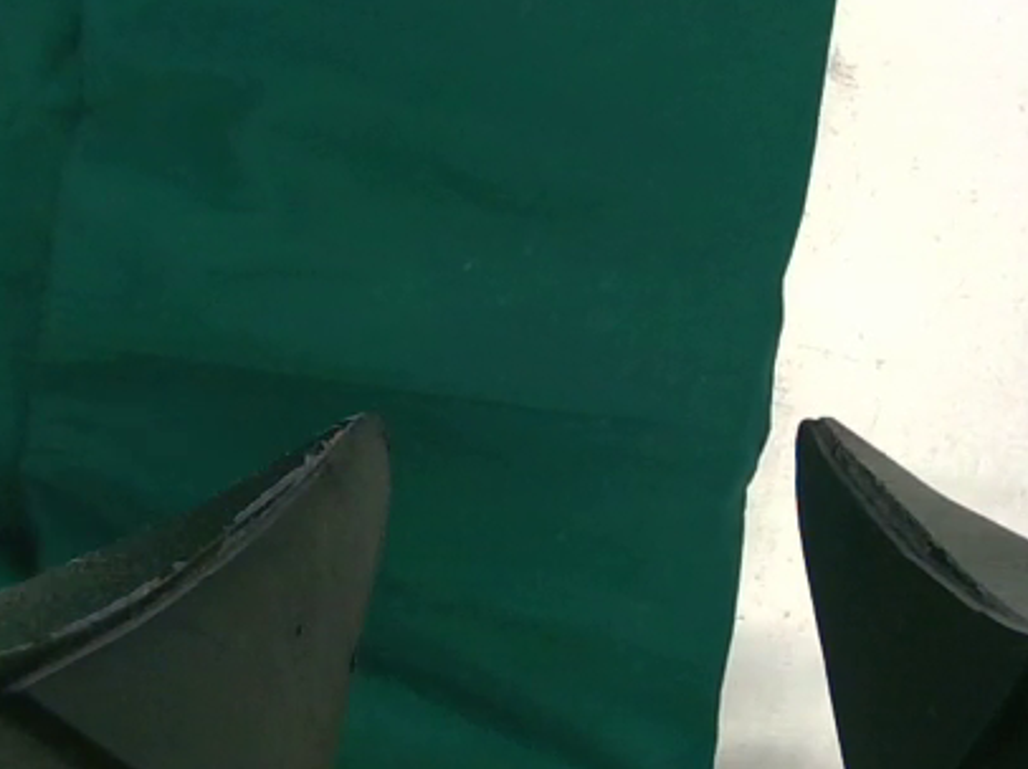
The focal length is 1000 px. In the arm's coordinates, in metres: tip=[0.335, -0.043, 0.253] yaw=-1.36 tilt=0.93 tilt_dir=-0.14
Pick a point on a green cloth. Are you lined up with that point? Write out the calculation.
Green cloth: at (383, 74)
Where the gripper would land if it went straight down: (358, 344)
Gap right in the image ≈ 0.010 m
Gap up in the image ≈ 0.097 m
Image right, in the arm's axes = (cos(yaw), sin(yaw)) = (cos(-1.36), sin(-1.36)) = (0.209, -0.978)
Image up, in the arm's axes = (-sin(yaw), cos(yaw)) = (0.978, 0.209)
Move = gap right · image right + gap up · image up = 0.010 · (0.209, -0.978) + 0.097 · (0.978, 0.209) = (0.097, 0.010) m
Target = tip + move = (0.335, -0.043) + (0.097, 0.010) = (0.432, -0.033) m
Length of the move = √(0.097² + 0.010²) = 0.098 m
Lined up (within 0.02 m)? 0.098 ≥ 0.02, so no
